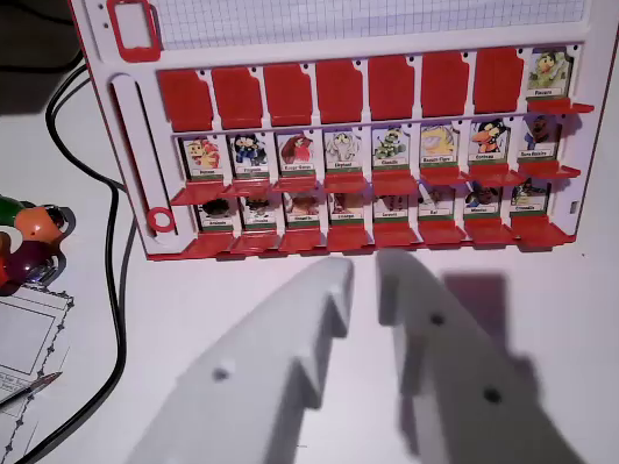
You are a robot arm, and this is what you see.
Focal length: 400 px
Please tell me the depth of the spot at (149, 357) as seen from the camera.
0.290 m
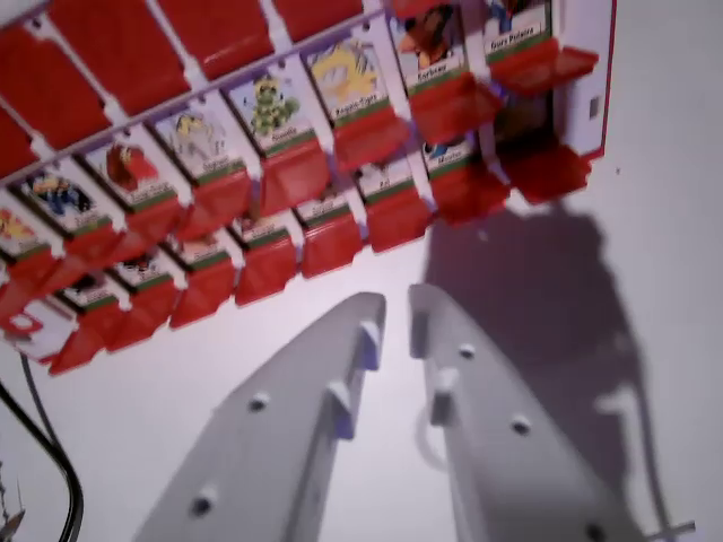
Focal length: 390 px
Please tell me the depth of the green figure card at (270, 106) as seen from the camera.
0.150 m
